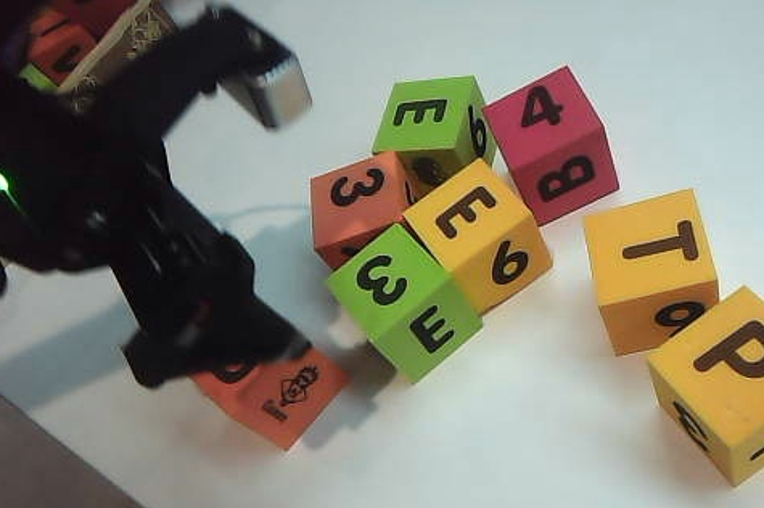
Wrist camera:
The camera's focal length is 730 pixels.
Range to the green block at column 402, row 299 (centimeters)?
About 35.1 cm.

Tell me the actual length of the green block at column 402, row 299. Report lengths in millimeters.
About 70 mm, I think.

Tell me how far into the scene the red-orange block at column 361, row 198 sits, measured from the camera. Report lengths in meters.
Depth: 0.391 m.

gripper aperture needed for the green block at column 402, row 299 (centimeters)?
4.8 cm wide.

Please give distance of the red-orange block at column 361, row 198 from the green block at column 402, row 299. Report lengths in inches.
I'd say 2.9 in.

